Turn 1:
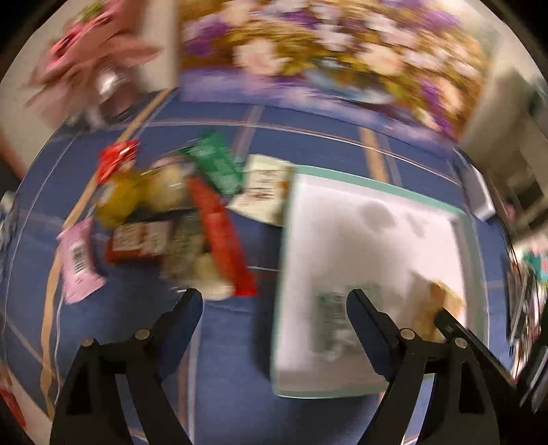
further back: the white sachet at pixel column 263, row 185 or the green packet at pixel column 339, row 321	the white sachet
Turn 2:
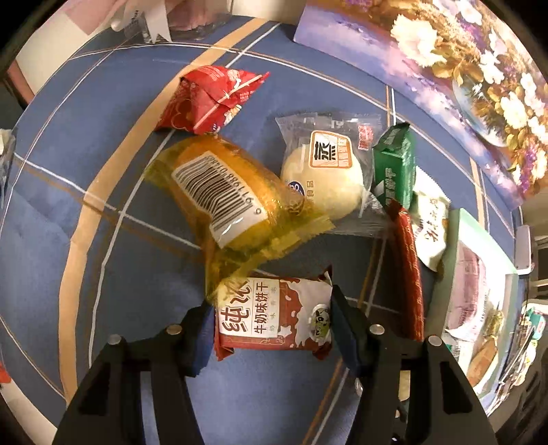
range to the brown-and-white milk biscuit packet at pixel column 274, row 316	10cm
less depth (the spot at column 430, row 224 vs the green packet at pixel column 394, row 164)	the green packet at pixel column 394, row 164
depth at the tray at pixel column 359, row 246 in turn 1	22cm
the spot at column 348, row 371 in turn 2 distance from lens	13cm
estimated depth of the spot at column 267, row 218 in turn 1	22cm
